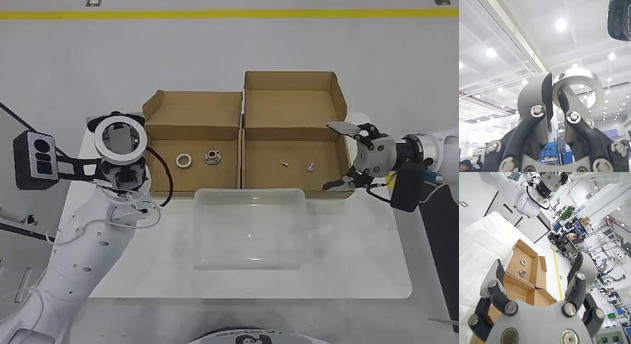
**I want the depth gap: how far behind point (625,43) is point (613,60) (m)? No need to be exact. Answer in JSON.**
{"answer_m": 0.8}

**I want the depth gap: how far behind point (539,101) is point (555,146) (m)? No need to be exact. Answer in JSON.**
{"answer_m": 6.3}

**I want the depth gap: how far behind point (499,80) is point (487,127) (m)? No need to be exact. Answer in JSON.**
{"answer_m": 1.4}

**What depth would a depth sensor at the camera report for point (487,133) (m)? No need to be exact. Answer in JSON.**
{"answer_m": 8.1}

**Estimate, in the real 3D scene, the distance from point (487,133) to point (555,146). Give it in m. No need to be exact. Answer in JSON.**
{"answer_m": 4.5}

